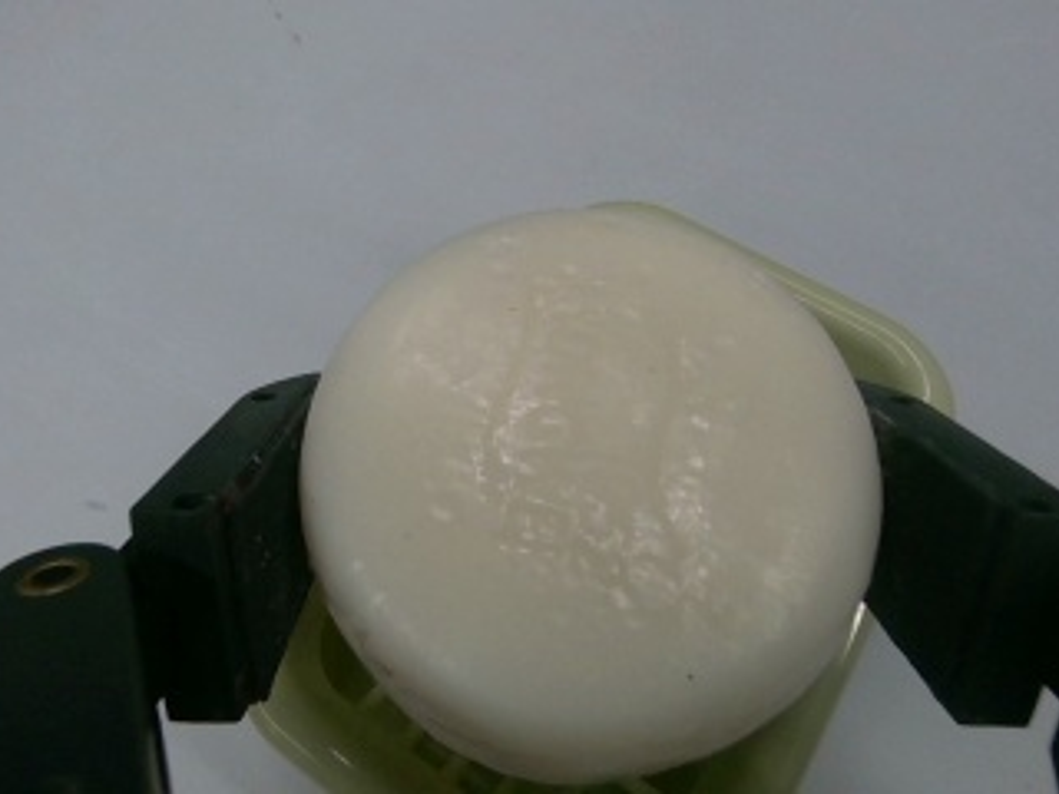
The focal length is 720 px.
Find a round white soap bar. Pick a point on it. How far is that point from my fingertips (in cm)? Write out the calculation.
Where the fingertips would meet: at (568, 438), depth ≈ 11.2 cm
Round white soap bar: at (594, 464), depth ≈ 7.3 cm
Forward = object depth - fingertip depth = 7.3 - 11.2 = -3.9 cm
Right of the fingertips ≈ 0.0 cm
Down from the fingertips ≈ 0.0 cm
Distance = sqrt(forward^2 + right^2 + down^2) = sqrt((-3.9)^2 + 0.0^2 + 0.0^2) = 3.9 cm
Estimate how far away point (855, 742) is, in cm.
13.4
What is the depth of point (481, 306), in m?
0.083
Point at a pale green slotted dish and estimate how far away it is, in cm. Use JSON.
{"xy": [329, 719], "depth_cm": 11.5}
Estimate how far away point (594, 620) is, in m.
0.068
